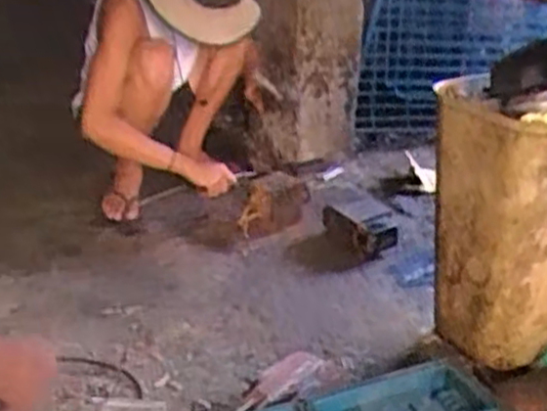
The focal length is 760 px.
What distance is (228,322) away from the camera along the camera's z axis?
151.8 centimetres

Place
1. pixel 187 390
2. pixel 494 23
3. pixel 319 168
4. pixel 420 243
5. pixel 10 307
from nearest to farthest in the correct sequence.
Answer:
pixel 187 390
pixel 10 307
pixel 420 243
pixel 319 168
pixel 494 23

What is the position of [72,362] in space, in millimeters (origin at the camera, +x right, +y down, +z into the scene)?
(-365, 285, 1389)

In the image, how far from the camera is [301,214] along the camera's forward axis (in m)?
1.847

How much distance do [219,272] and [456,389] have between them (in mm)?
591

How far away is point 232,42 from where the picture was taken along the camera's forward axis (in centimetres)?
175.0

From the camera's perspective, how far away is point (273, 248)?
1.884 m

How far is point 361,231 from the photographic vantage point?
1824 millimetres

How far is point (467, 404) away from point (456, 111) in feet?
1.626

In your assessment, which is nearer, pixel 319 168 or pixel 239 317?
pixel 239 317

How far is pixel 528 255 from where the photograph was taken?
125.9 centimetres

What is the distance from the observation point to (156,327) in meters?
1.525

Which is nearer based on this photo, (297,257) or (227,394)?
(227,394)

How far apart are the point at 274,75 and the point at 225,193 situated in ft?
1.090

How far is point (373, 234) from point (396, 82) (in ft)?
2.338

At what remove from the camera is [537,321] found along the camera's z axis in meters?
1.348

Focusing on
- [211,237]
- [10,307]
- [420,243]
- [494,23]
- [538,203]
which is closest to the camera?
[538,203]

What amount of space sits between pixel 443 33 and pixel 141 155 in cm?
107.5

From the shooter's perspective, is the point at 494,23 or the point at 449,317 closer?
the point at 449,317

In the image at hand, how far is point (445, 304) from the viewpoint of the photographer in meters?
1.383

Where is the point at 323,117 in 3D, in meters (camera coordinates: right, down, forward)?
(0.148, -0.258, 2.233)

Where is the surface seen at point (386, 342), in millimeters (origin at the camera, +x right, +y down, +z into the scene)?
(232, 280, 1554)

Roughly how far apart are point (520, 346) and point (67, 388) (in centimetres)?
80.2
